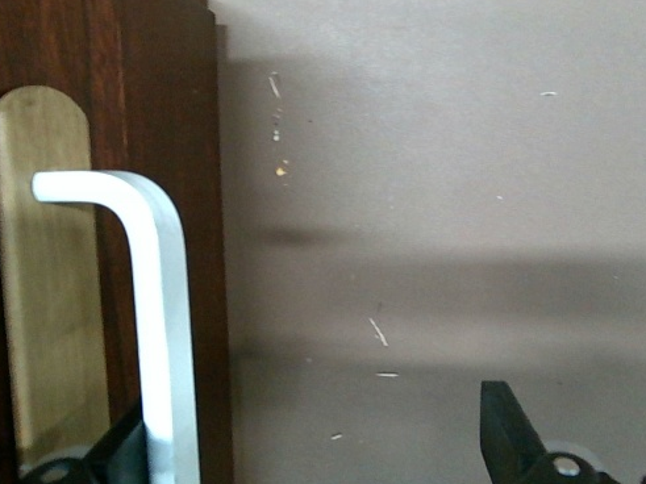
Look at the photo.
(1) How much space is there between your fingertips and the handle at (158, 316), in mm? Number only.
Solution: 69
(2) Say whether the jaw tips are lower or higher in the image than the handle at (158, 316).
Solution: lower
